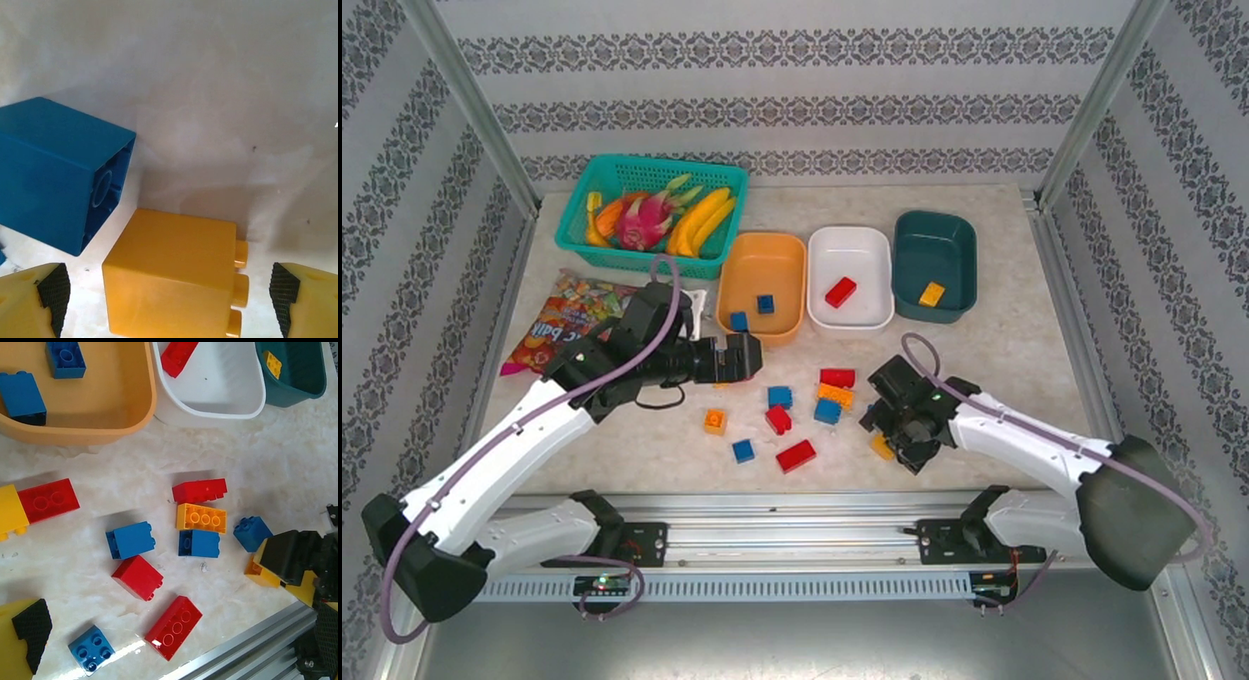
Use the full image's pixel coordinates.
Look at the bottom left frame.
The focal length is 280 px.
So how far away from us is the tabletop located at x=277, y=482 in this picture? Approx. 45.2 centimetres
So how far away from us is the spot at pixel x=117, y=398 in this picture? Approx. 33.5 centimetres
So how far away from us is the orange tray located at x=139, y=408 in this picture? Approx. 30.3 centimetres
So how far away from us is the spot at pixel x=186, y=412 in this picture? Approx. 30.8 centimetres
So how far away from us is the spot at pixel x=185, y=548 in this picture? Approx. 33.6 centimetres
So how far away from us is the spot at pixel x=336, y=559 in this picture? Approx. 29.5 centimetres
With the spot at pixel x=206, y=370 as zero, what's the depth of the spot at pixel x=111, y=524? Approx. -9.7 centimetres
